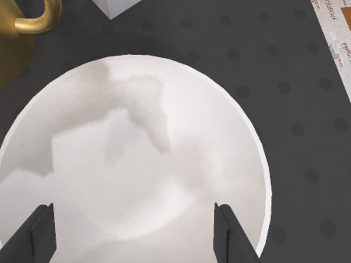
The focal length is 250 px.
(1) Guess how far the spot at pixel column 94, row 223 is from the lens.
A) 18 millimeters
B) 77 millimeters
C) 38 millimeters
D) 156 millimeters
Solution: D
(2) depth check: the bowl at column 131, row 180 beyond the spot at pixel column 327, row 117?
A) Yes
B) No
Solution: B
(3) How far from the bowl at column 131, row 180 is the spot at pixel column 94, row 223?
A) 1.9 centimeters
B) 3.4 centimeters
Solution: B
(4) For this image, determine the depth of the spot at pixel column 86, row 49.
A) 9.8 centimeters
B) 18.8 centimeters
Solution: B
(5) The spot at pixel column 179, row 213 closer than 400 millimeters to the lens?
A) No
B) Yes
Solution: B
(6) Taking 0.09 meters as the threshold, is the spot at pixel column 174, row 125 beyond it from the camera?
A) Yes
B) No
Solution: A
